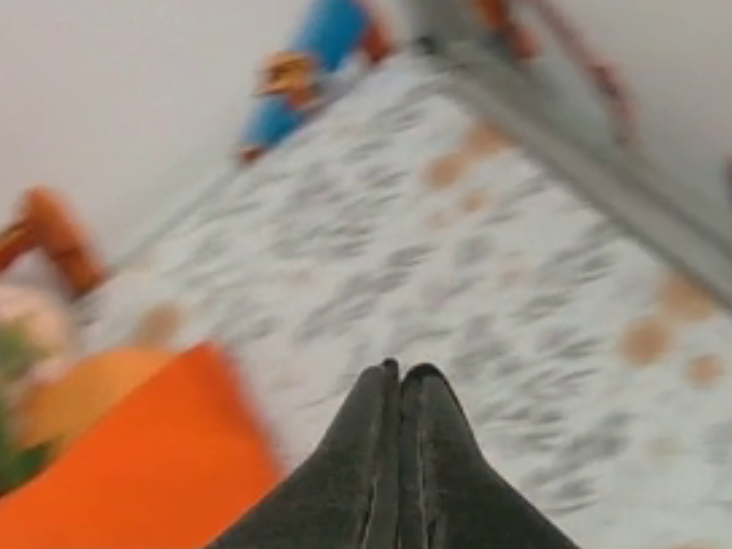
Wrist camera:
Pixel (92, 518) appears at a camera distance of 58 centimeters.
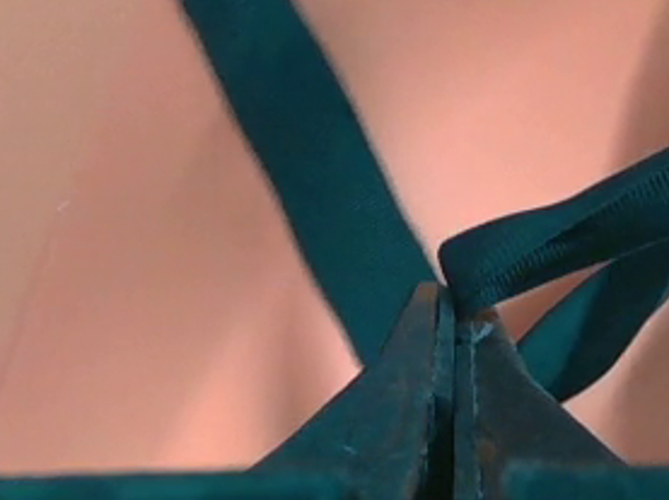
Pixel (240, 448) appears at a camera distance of 21 centimeters.
